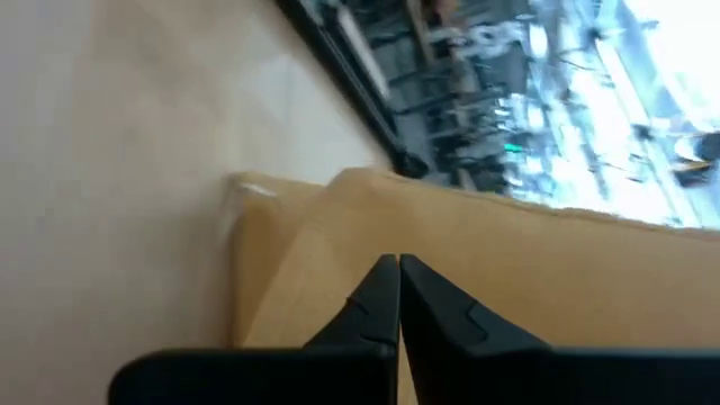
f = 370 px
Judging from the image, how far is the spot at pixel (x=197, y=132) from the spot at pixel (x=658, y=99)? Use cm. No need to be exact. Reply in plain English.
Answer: Around 428 cm, point to point.
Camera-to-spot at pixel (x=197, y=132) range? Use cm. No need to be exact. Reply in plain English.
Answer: Approximately 19 cm.
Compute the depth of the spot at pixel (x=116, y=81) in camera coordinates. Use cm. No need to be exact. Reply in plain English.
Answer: That's 15 cm.
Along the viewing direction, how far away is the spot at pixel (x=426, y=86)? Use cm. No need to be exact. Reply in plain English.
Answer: The camera is 377 cm from the spot at pixel (x=426, y=86).
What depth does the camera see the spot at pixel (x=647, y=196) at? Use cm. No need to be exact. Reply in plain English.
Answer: Looks like 345 cm.
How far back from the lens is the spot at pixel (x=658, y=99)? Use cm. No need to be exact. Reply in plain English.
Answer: It's 329 cm away.
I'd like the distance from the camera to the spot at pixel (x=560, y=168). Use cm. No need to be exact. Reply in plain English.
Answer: Somewhere near 369 cm.
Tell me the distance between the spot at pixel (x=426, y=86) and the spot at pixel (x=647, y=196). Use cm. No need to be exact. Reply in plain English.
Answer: Roughly 238 cm in a straight line.
